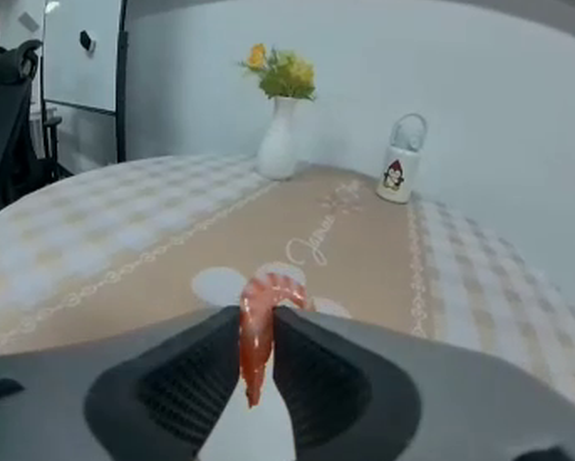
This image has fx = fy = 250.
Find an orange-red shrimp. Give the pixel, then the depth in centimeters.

(257,331), 11.3 centimetres

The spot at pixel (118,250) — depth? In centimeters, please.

roughly 28.3 centimetres

